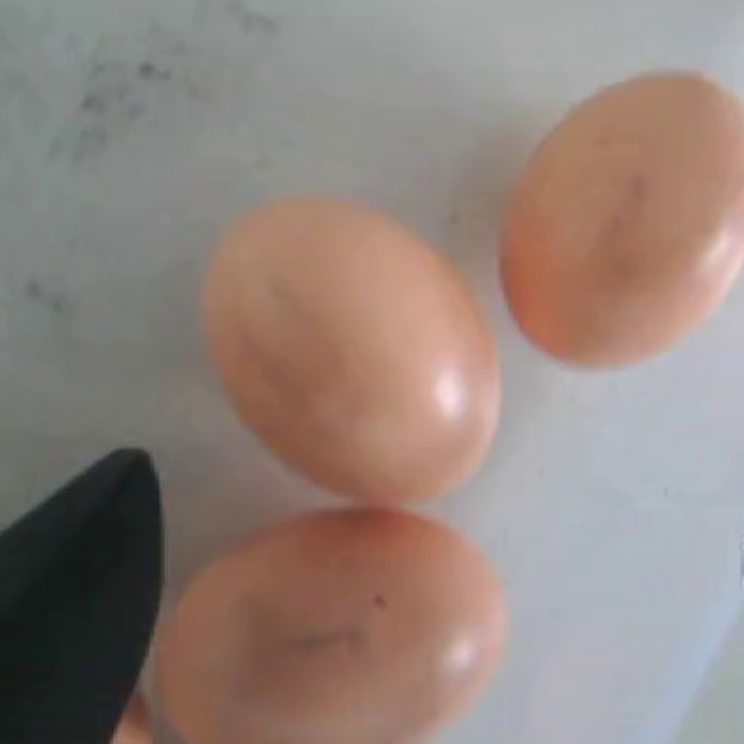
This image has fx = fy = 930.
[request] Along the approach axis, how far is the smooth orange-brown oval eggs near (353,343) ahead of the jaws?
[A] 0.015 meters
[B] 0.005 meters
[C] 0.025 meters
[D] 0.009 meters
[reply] [C]
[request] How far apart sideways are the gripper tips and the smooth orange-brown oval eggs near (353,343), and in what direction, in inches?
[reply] 0.7 inches to the left
